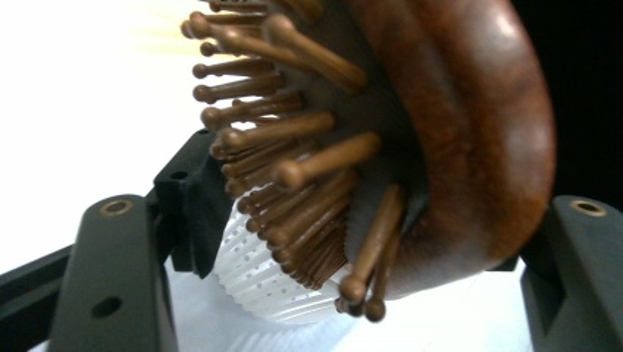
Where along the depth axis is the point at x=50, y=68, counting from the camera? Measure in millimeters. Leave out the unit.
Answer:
191
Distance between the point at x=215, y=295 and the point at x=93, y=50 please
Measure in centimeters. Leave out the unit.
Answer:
18.2
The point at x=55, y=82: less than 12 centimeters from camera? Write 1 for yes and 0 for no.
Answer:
0
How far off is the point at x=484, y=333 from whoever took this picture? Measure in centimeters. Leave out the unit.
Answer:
32.3
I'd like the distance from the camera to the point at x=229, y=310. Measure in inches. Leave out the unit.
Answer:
7.3
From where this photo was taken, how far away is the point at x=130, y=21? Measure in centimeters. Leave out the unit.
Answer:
25.8
